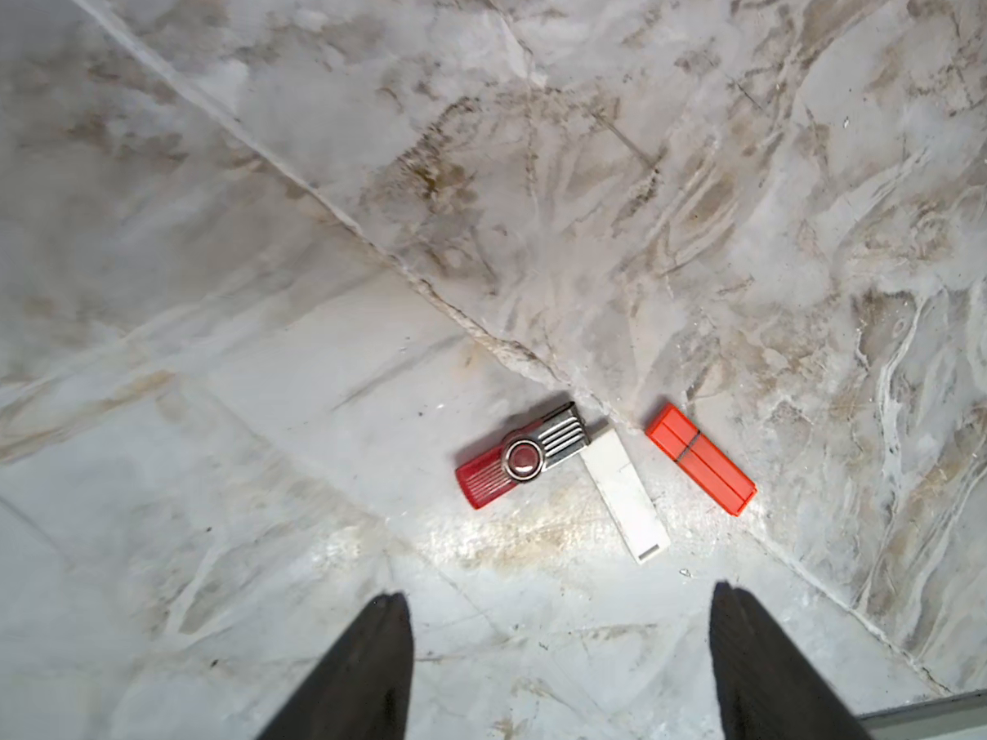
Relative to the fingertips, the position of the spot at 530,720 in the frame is lower.
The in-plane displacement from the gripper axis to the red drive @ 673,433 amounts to 4.6 cm to the right and 6.2 cm down.
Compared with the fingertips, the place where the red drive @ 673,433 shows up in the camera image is higher.
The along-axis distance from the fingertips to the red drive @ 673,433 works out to 12.3 cm.
